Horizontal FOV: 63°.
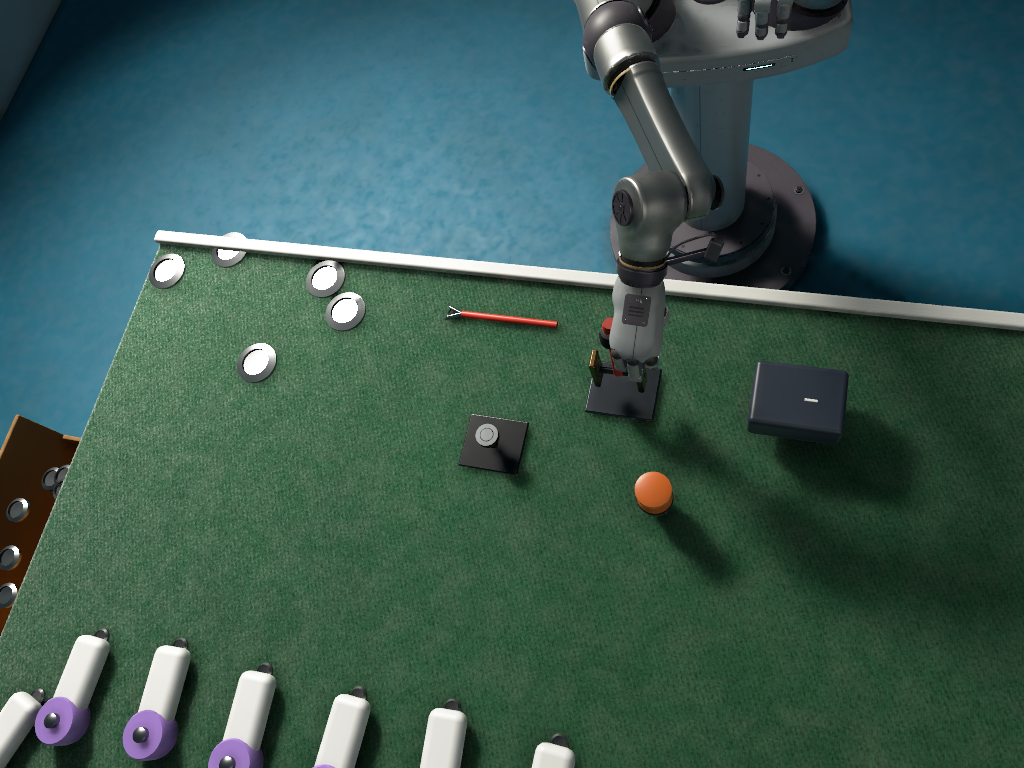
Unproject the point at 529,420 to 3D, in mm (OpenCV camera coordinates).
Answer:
(28, 59, 1352)

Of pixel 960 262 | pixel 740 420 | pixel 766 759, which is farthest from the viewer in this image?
pixel 960 262

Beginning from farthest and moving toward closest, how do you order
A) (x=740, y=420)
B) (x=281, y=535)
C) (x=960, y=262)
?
(x=960, y=262) → (x=281, y=535) → (x=740, y=420)

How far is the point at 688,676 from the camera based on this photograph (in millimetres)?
1162

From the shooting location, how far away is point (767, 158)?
2278 mm

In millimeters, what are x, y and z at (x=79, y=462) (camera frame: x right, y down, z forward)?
(-782, 142, 1508)

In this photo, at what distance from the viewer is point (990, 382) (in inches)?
48.06

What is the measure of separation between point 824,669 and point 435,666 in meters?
0.549

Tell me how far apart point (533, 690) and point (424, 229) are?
1602 millimetres

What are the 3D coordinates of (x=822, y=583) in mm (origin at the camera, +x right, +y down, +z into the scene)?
(435, 280, 1169)

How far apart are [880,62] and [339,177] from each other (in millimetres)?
1633

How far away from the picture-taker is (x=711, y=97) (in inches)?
65.76

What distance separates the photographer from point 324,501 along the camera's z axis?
1.377 meters

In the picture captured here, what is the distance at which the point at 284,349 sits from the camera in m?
1.504

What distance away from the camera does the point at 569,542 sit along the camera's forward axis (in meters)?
1.266

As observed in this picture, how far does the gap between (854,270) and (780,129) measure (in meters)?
0.487

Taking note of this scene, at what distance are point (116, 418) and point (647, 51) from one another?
1.118m

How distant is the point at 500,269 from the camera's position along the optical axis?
1.450m

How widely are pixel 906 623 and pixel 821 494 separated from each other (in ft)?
0.663

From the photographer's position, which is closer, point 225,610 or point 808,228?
point 225,610

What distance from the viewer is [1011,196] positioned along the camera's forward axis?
2.138 m

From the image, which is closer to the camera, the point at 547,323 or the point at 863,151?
the point at 547,323
